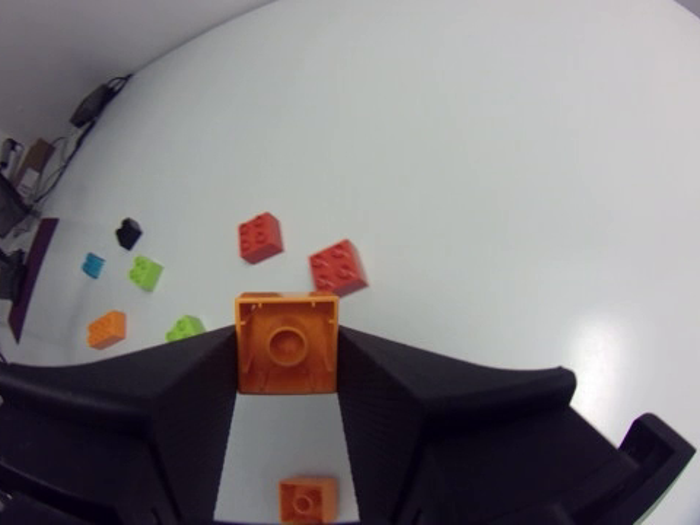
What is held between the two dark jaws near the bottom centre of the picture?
An orange toy brick
distance camera the point at (245, 417)
22.3 centimeters
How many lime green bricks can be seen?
Two
need distance the small orange brick located at (286, 343) to the point at (245, 417)
16.1 centimeters
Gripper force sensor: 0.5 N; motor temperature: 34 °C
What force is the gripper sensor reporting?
The gripper sensor is reporting a force of 0.5 N.
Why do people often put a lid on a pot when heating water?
A lid traps heat and steam, so the water boils faster.
Guess how far the small orange brick located at (286, 343) is from the lens.
10.3 centimeters
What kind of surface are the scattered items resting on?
They are resting on a smooth, white, slightly shiny surface.
How much extra distance from the camera does the point at (276, 187) have compared with the point at (425, 247)?
7.4 centimeters
